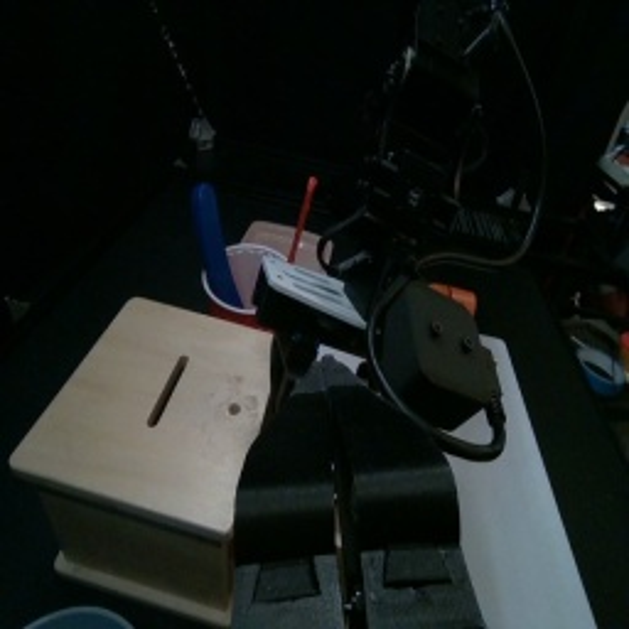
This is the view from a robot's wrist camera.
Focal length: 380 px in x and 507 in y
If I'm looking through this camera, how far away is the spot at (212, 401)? Approximately 273 mm.
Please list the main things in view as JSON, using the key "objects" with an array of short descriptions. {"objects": ["wooden box with a slot", "black gripper fingers", "black device with a cable", "cup holding a blue object", "thin red stick", "white flat sheet or board"]}
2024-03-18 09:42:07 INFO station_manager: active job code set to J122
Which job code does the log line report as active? The log line reports the active job code as J122.
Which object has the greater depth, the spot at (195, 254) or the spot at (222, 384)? The spot at (195, 254).
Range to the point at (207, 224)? Approximately 364 mm.
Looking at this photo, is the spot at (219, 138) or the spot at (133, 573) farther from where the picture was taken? The spot at (219, 138).
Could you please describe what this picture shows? The picture shows a dimly lit dark surface seen past a black gripper, with a slotted wooden box on the left, a cup holding a blue object behind it, and dark equipment with cables.
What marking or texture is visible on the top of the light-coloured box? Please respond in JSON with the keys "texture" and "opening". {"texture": "pale wood grain", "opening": "narrow elongated slot"}
